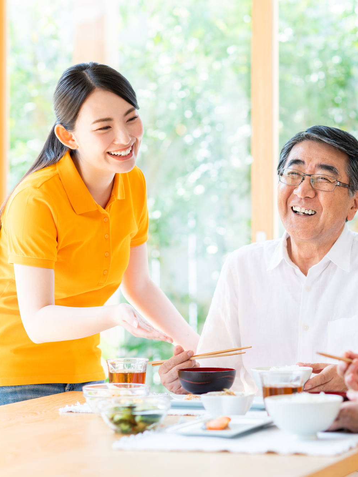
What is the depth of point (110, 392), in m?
2.913
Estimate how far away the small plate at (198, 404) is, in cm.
306.0
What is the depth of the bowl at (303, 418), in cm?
261.0
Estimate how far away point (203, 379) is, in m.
3.180
